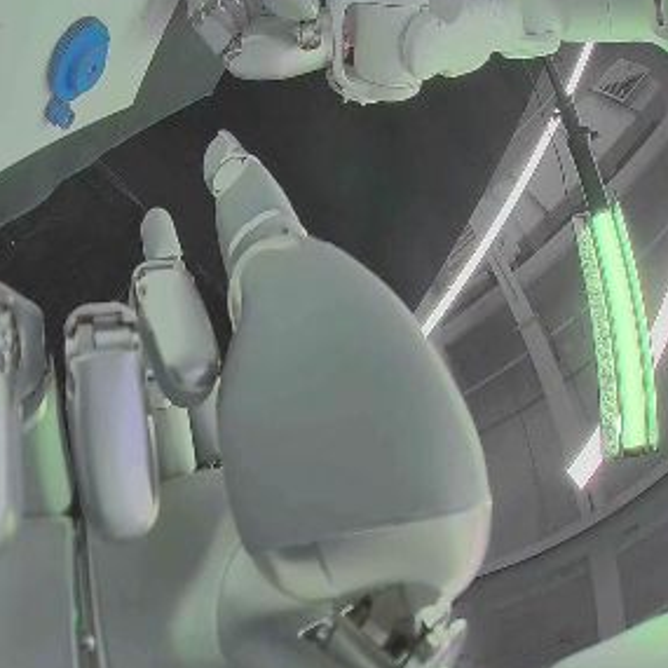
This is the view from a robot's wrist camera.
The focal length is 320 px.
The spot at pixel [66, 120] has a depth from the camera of 0.165 m.
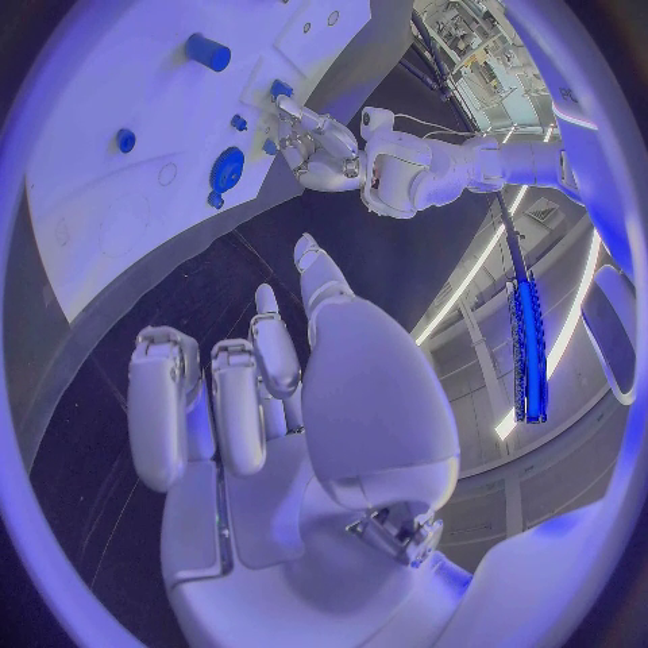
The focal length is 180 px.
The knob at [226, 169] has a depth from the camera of 0.198 m.
